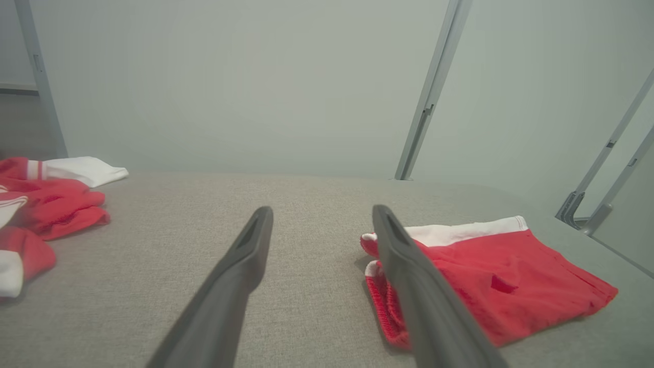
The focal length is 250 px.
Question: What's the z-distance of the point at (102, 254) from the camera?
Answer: The point at (102, 254) appears at a camera distance of 0.238m.

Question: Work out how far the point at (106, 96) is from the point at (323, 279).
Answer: The Euclidean distance from the point at (106, 96) to the point at (323, 279) measures 0.691m.

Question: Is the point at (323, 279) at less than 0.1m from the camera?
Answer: no

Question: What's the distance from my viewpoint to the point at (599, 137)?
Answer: Relative to the camera, the point at (599, 137) sits at a depth of 1.048m.

